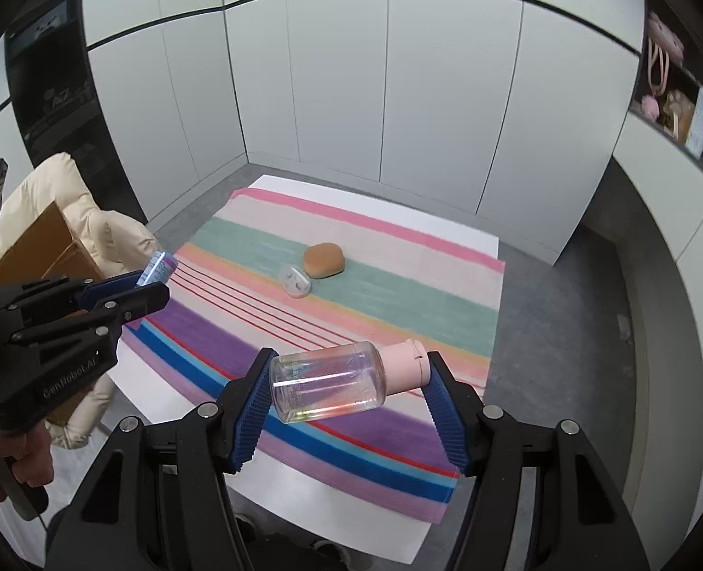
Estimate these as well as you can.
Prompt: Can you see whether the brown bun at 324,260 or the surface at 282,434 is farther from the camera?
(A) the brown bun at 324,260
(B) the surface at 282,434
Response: (A)

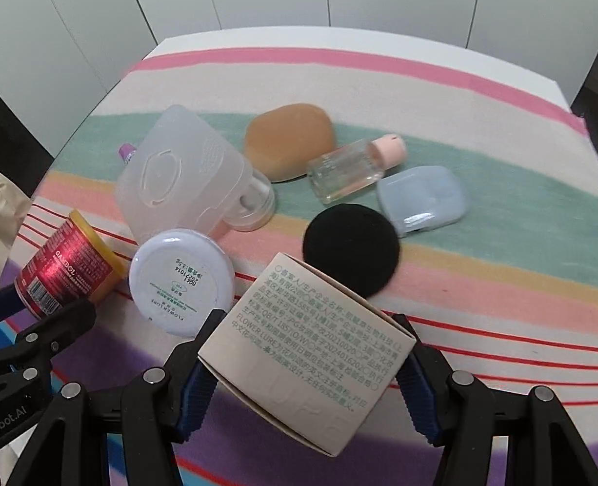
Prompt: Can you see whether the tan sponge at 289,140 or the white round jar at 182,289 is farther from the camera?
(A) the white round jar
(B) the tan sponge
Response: (B)

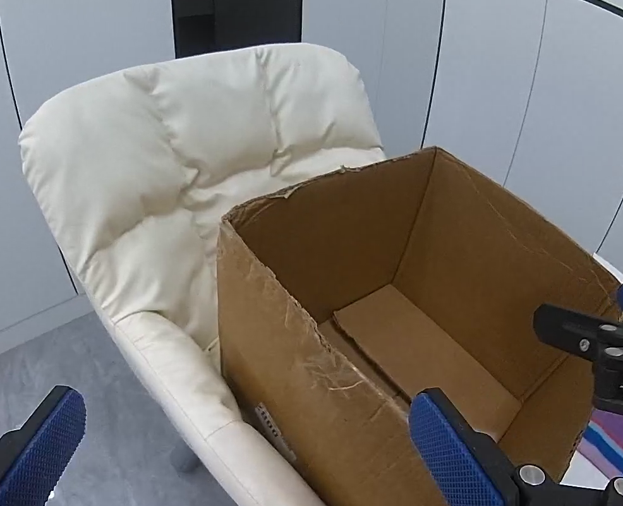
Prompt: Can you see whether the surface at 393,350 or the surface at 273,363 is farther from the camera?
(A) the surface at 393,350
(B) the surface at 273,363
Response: (A)

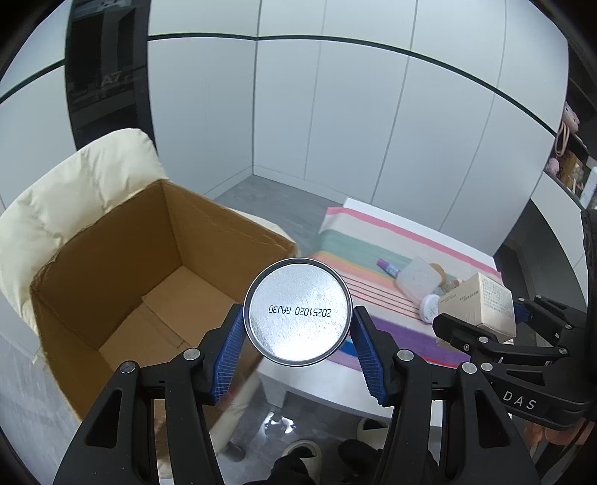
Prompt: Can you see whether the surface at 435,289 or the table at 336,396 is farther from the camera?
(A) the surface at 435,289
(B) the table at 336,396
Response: (A)

